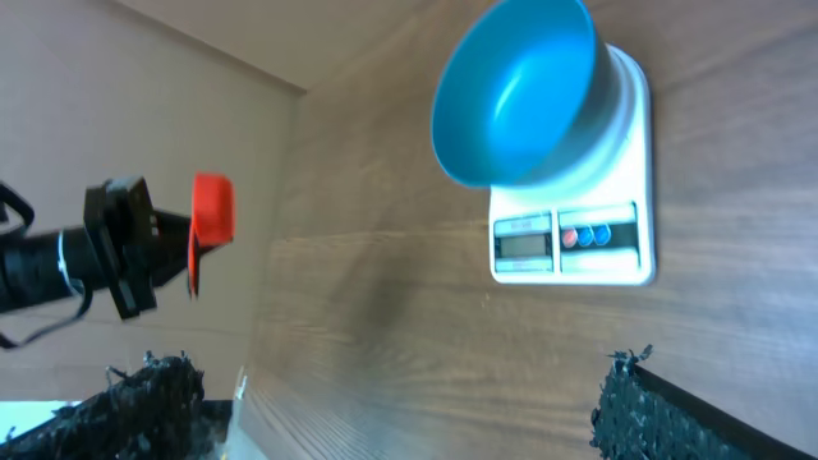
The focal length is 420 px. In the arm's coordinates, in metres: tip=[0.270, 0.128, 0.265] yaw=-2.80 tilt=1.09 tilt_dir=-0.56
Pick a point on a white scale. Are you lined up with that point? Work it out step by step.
White scale: at (569, 222)
Where the gripper would land if it went straight down: (737, 378)
Offset right in the image ≈ -0.088 m
Offset up in the image ≈ 0.125 m
Image right, in the arm's axes = (cos(yaw), sin(yaw)) = (cos(-2.80), sin(-2.80)) = (-0.942, -0.335)
Image up, in the arm's axes = (-sin(yaw), cos(yaw)) = (0.335, -0.942)
Move = offset right × image right + offset up × image up = -0.088 × (-0.942, -0.335) + 0.125 × (0.335, -0.942) = (0.125, -0.088) m
Target = tip + move = (0.270, 0.128) + (0.125, -0.088) = (0.395, 0.040) m
Length of the move = √(0.125² + (-0.088)²) = 0.153 m
Lined up (within 0.02 m)? 0.153 ≥ 0.02, so no
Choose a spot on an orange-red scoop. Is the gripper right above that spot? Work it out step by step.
Orange-red scoop: at (214, 199)
Where the gripper would land if it went straight down: (737, 378)
Offset right in the image ≈ -0.271 m
Offset up in the image ≈ 0.138 m
Image right, in the arm's axes = (cos(yaw), sin(yaw)) = (cos(-2.80), sin(-2.80)) = (-0.942, -0.335)
Image up, in the arm's axes = (-sin(yaw), cos(yaw)) = (0.335, -0.942)
Move = offset right × image right + offset up × image up = -0.271 × (-0.942, -0.335) + 0.138 × (0.335, -0.942) = (0.302, -0.039) m
Target = tip + move = (0.270, 0.128) + (0.302, -0.039) = (0.572, 0.089) m
Length of the move = √(0.302² + (-0.039)²) = 0.305 m
Lined up (within 0.02 m)? 0.305 ≥ 0.02, so no
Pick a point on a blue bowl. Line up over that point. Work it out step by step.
Blue bowl: at (524, 87)
Where the gripper would land if it went straight down: (737, 378)
Offset right in the image ≈ -0.103 m
Offset up in the image ≈ 0.262 m
Image right, in the arm's axes = (cos(yaw), sin(yaw)) = (cos(-2.80), sin(-2.80)) = (-0.942, -0.335)
Image up, in the arm's axes = (-sin(yaw), cos(yaw)) = (0.335, -0.942)
Move = offset right × image right + offset up × image up = -0.103 × (-0.942, -0.335) + 0.262 × (0.335, -0.942) = (0.185, -0.212) m
Target = tip + move = (0.270, 0.128) + (0.185, -0.212) = (0.455, -0.084) m
Length of the move = √(0.185² + (-0.212)²) = 0.281 m
Lined up to begin with (within 0.02 m)? 0.281 ≥ 0.02, so no
